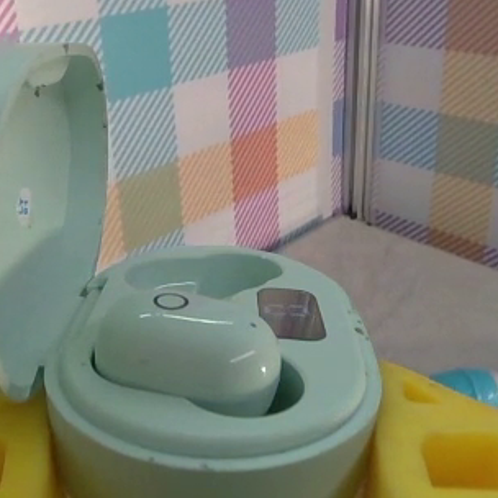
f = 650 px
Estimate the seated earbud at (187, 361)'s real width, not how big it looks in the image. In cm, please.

1.2 cm

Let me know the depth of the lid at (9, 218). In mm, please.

86 mm

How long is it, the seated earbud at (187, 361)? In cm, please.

2.0 cm

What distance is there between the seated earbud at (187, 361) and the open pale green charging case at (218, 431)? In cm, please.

0.9 cm

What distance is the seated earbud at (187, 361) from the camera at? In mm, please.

67 mm

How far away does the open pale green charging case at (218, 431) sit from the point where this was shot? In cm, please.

6.0 cm

